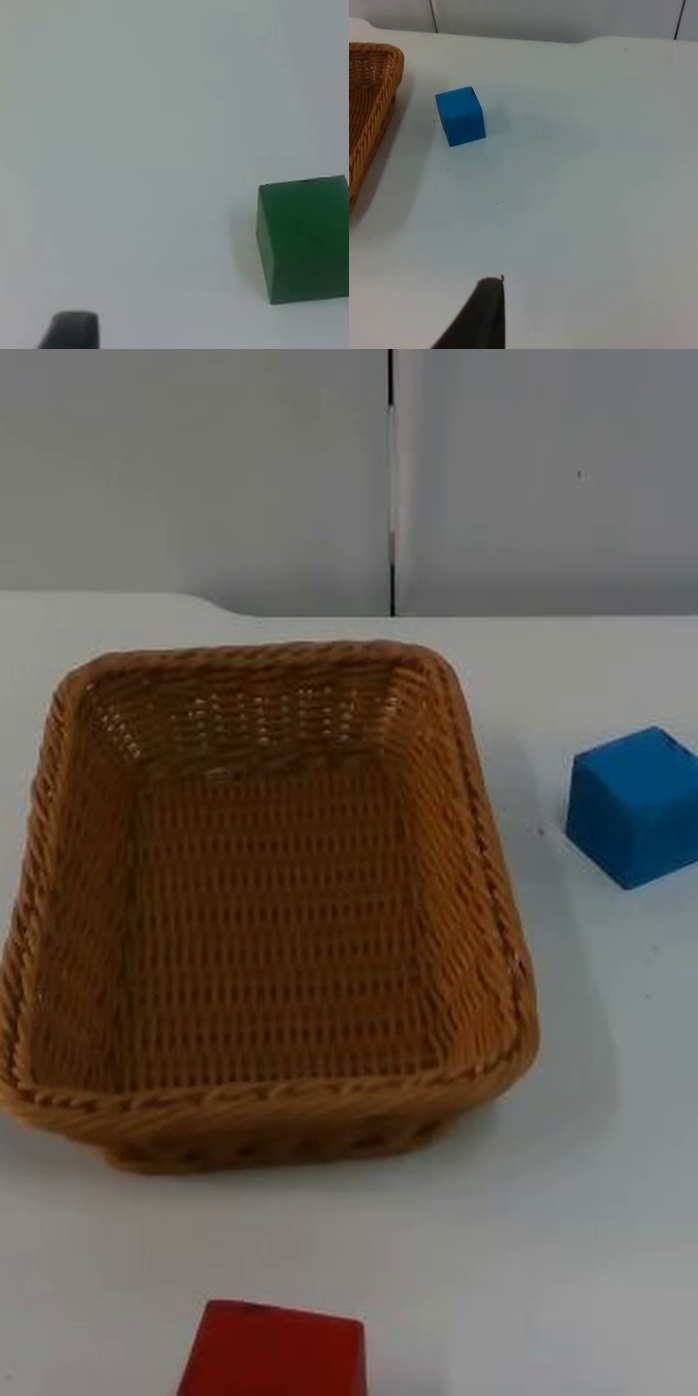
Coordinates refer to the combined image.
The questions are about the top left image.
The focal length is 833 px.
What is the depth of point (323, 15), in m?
0.62
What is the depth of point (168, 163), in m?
0.54
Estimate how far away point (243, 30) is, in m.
0.62
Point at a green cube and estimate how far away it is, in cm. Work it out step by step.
Location: (307, 237)
Endpoints: (304, 180), (318, 299)
Size in the image = sqrt((318 - 304)**2 + (299 - 180)**2) = 120 px
Real size ~ 6.6 cm
Distance = focal length * real size / size in the image = 833 * 6.6 / 120 = 45.8 cm
